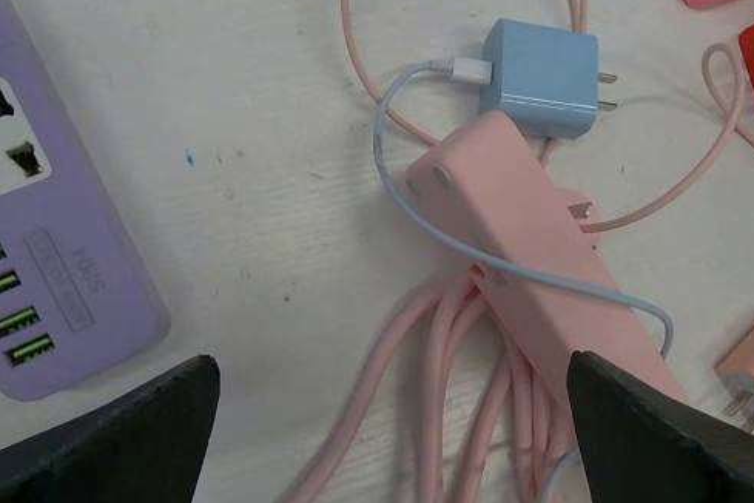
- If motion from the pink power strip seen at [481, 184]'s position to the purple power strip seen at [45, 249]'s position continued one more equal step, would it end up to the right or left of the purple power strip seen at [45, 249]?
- Left.
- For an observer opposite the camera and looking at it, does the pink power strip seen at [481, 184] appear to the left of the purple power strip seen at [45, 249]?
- Yes.
